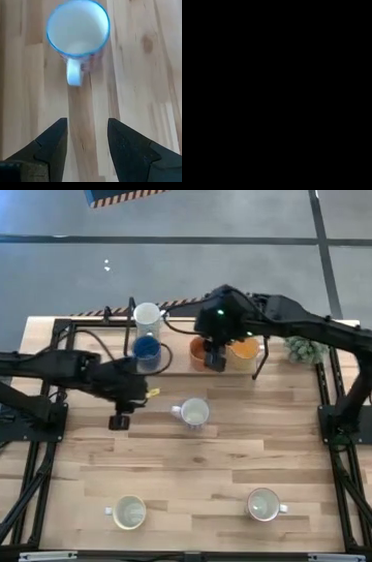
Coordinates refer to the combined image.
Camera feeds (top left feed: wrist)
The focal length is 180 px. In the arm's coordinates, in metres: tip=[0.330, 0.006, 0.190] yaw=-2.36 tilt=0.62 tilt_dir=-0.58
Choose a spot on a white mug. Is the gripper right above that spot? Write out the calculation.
White mug: pixel (78, 30)
Spot straight below the gripper: (97, 135)
Gap right in the picture ≈ -0.022 m
Gap up in the picture ≈ 0.150 m
Picture right, in the arm's axes = (cos(yaw), sin(yaw)) = (cos(-2.36), sin(-2.36)) = (-0.710, -0.704)
Picture up, in the arm's axes = (-sin(yaw), cos(yaw)) = (0.704, -0.710)
Move = gap right × picture right + gap up × picture up = -0.022 × (-0.710, -0.704) + 0.150 × (0.704, -0.710) = (0.121, -0.091) m
New position = tip + move = (0.330, 0.006) + (0.121, -0.091) = (0.451, -0.085) m
Length of the move = √(0.121² + (-0.091)²) = 0.151 m
Lined up (within 0.02 m)? 0.151 ≥ 0.02, so no
